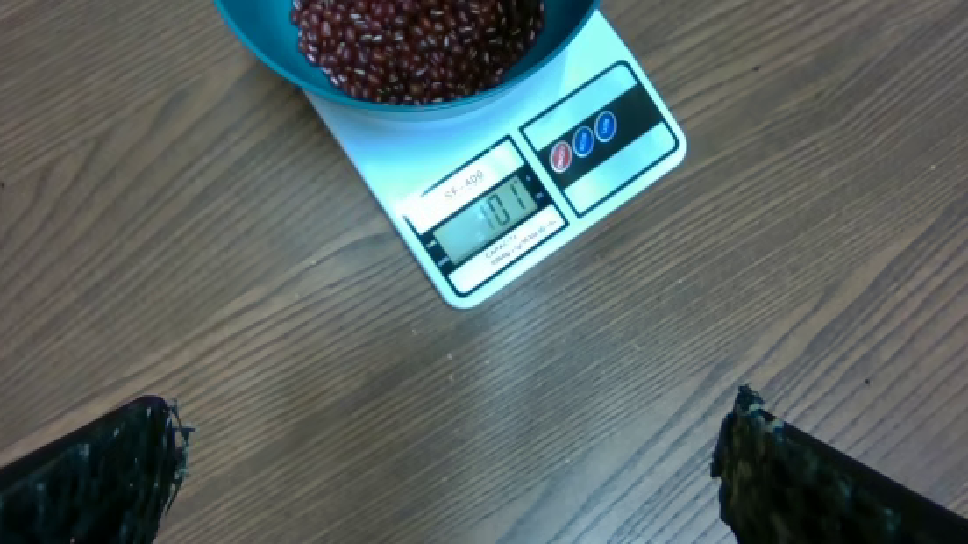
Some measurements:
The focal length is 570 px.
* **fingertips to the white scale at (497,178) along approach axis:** 20.1 centimetres.
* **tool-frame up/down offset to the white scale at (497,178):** Down 3.2 centimetres.
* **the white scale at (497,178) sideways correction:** Right 2.2 centimetres.
